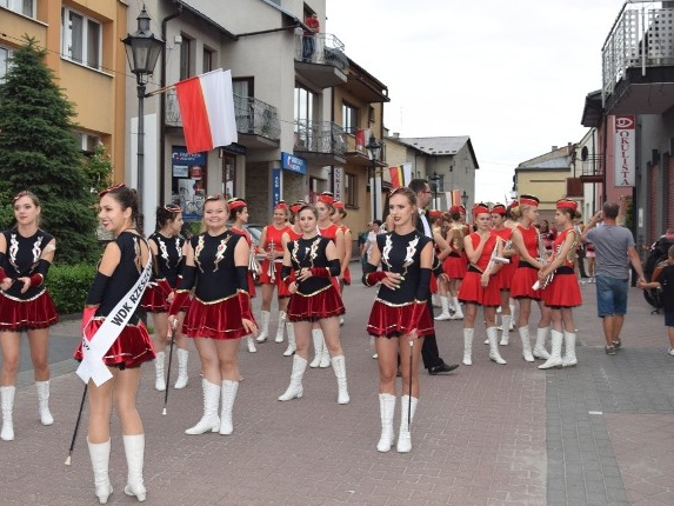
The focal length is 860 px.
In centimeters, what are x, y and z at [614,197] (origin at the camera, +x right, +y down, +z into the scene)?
(1072, -216, 3341)

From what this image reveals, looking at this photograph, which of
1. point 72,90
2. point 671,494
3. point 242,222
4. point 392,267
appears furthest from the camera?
point 72,90

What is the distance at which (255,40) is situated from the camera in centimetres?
3081

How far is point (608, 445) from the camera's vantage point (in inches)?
261

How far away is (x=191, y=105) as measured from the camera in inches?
562

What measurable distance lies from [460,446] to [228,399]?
6.19 feet

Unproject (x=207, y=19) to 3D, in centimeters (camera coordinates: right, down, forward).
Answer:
(-417, -752, 2756)

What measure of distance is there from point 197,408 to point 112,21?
18029mm

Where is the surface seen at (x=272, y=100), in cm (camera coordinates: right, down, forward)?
(-234, -550, 3093)

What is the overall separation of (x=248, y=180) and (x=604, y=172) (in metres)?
14.5

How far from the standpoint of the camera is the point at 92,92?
2270cm

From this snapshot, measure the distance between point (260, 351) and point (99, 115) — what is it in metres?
13.5

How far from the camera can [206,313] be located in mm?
6802

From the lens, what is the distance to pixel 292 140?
32441mm

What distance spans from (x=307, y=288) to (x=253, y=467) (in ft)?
8.83

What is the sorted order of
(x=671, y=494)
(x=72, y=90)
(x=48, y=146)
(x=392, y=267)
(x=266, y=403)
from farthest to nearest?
1. (x=72, y=90)
2. (x=48, y=146)
3. (x=266, y=403)
4. (x=392, y=267)
5. (x=671, y=494)

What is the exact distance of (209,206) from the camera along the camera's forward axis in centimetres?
680

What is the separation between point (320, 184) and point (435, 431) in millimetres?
30935

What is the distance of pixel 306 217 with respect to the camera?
27.7 ft

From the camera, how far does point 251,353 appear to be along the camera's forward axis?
1158cm

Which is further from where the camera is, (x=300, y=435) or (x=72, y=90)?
(x=72, y=90)

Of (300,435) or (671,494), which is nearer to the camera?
(671,494)

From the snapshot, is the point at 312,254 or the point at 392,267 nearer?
the point at 392,267
